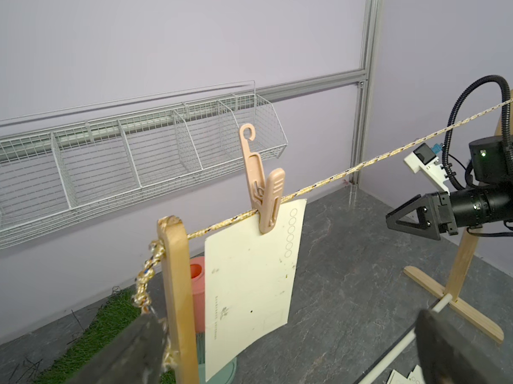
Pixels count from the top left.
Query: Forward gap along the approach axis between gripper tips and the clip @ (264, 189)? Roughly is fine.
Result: 0.11 m
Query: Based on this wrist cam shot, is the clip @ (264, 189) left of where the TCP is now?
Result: yes
